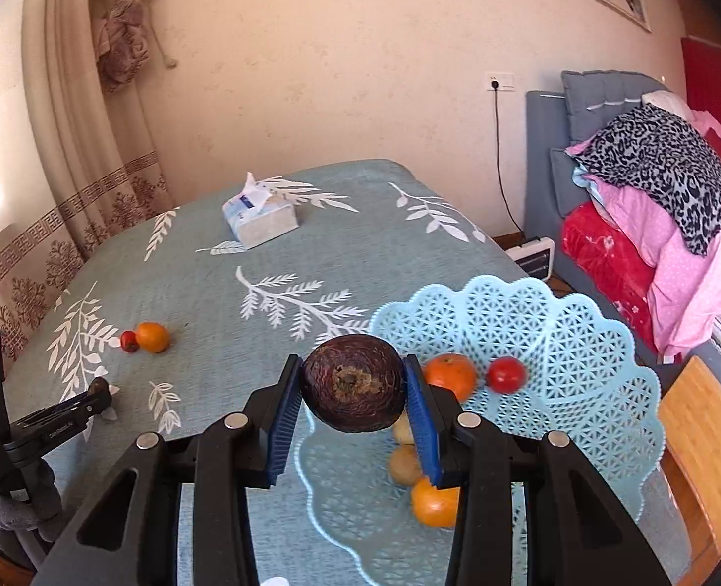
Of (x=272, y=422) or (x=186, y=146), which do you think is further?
(x=186, y=146)

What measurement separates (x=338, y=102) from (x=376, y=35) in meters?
0.354

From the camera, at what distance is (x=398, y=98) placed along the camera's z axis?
1102 millimetres

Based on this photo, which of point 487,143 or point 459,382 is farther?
point 487,143

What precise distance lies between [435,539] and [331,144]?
1.302 metres

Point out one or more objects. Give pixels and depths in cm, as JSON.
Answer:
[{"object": "blue basket", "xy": [577, 358], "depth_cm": 17.6}, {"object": "tomato", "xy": [506, 374], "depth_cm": 18.9}]

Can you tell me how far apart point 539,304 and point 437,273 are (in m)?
0.132

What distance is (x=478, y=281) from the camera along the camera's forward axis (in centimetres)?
22.5

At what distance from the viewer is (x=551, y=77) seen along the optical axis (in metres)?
1.096

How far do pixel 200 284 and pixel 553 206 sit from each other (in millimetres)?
1603

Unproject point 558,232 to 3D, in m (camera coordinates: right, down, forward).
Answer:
(1.039, -0.309, 1.335)

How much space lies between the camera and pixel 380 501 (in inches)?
5.79

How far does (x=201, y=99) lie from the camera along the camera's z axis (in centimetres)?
92.6

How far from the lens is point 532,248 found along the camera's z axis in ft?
3.978

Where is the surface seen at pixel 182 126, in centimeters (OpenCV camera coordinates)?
(-73.3, -68.8, 96.6)

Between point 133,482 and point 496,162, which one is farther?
point 496,162

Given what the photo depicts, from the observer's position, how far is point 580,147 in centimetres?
106.7

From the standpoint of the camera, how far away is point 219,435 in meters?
0.067
